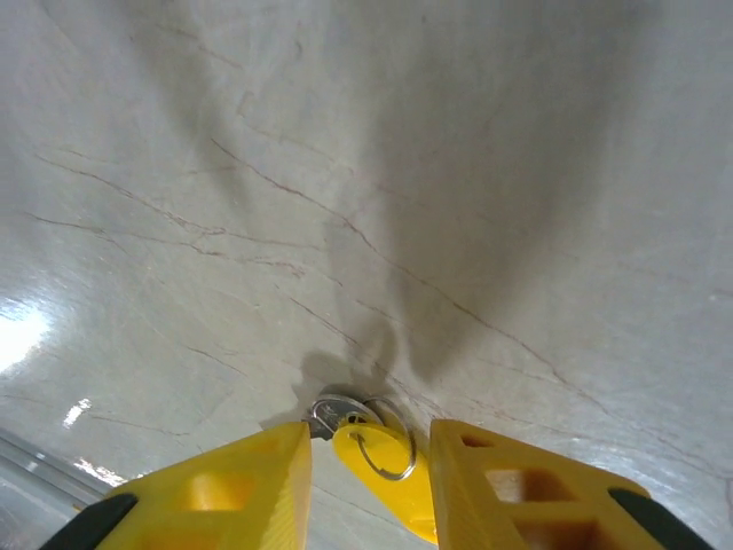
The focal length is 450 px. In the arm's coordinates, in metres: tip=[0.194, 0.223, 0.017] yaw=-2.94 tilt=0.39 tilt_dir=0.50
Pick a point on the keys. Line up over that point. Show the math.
Keys: at (391, 494)
Spot straight below the gripper: (381, 416)
Gap right in the picture: about 0.002 m
Gap up in the picture: about -0.028 m
Picture right, in the arm's axes = (cos(yaw), sin(yaw)) = (cos(-2.94), sin(-2.94)) = (-0.980, -0.200)
Picture up, in the arm's axes = (-sin(yaw), cos(yaw)) = (0.200, -0.980)
Move = gap right * picture right + gap up * picture up = 0.002 * (-0.980, -0.200) + (-0.028) * (0.200, -0.980) = (-0.008, 0.027) m
Goal = tip + move = (0.194, 0.223) + (-0.008, 0.027) = (0.186, 0.250) m
Length of the move = sqrt((-0.008)^2 + 0.027^2) = 0.028 m
Lined up before the move (within 0.02 m)? 0.028 >= 0.02, so no
